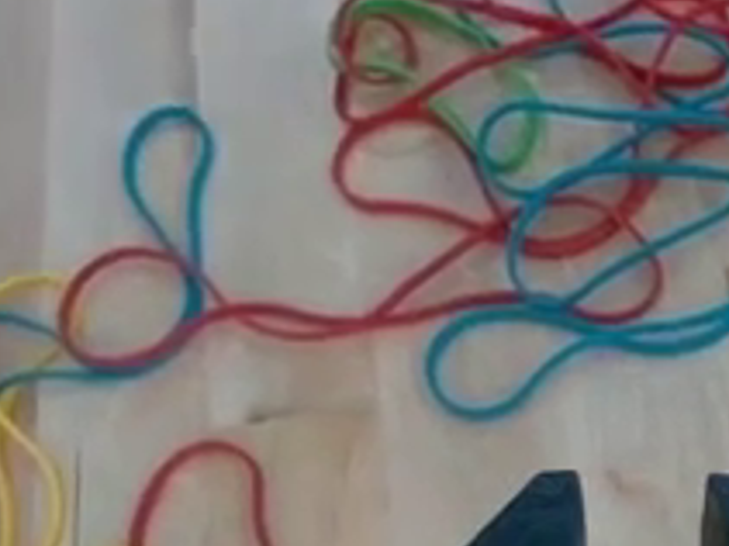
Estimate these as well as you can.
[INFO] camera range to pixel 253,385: 29 centimetres
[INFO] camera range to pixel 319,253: 30 centimetres
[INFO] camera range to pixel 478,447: 26 centimetres
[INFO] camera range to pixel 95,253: 32 centimetres
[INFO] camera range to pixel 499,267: 28 centimetres
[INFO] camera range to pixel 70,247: 32 centimetres
